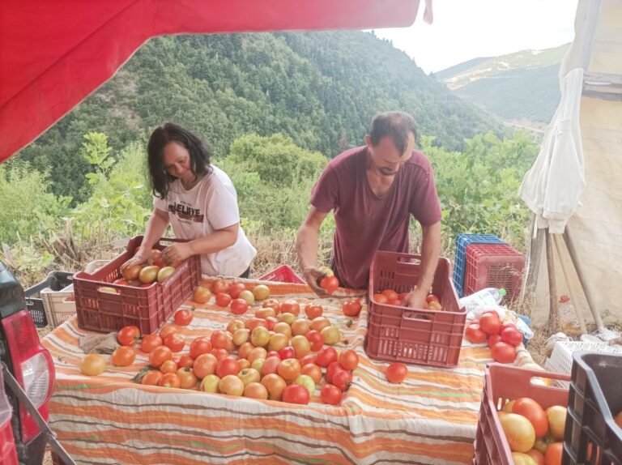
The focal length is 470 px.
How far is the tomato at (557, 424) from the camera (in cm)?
166.3
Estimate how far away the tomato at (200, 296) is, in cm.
298.4
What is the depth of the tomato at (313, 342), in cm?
253.9
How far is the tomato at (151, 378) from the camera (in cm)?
219.1
